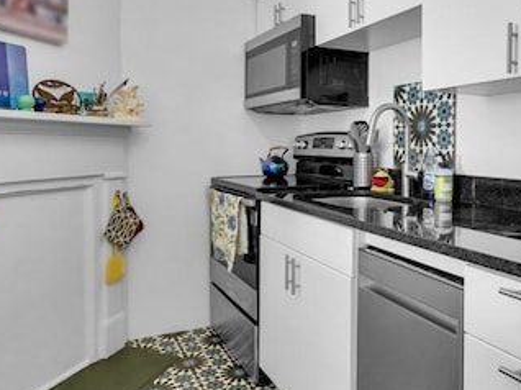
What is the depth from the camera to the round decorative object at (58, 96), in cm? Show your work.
Edge pixels: (32, 96), (79, 96)
Physical span parallel to the image plane ≈ 22.6 cm
Apparent span = 79 - 32 = 47 px
Focal length ≈ 460 px
Depth = focal length * physical span / apparent span = 460 * 22.6 / 47 = 221.2 cm
